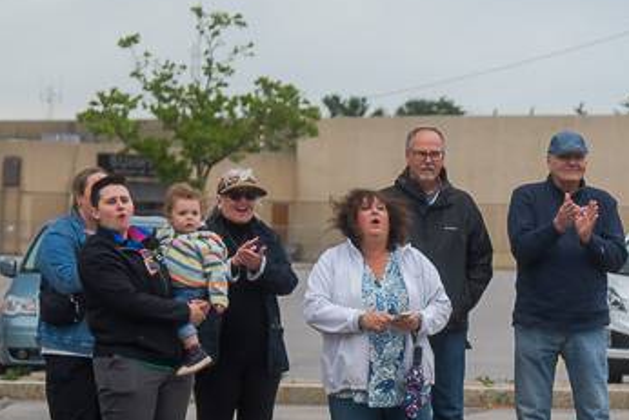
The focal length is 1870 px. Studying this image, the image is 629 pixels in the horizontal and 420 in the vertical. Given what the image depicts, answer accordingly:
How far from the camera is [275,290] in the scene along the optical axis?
381 inches

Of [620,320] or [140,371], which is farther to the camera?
[620,320]

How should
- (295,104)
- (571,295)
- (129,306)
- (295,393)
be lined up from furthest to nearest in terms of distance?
1. (295,104)
2. (295,393)
3. (571,295)
4. (129,306)

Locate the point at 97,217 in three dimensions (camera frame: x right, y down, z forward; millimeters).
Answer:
(-1021, 35, 8916)

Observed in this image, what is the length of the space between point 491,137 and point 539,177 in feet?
15.9

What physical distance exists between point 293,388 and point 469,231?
7.49m

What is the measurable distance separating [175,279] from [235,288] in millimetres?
828

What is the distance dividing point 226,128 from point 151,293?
6011cm

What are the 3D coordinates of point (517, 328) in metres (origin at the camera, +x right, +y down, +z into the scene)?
(1.16, 0.68, 10.69)

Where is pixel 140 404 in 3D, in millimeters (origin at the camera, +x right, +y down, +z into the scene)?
(-805, 905, 8753)

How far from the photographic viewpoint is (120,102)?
6806 cm

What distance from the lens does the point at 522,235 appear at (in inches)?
411

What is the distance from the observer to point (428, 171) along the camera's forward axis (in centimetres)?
1032

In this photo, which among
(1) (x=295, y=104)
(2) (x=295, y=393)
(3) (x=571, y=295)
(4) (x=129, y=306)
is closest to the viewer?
(4) (x=129, y=306)

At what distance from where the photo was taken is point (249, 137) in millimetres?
69868

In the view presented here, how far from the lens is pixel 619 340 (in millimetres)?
20287

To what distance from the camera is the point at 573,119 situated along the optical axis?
72.2 metres

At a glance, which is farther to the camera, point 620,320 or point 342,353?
point 620,320

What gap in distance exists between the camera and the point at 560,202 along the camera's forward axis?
10.6m

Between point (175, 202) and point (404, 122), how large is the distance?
216 feet

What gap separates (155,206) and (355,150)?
8.64 m

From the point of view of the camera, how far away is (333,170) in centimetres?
7749
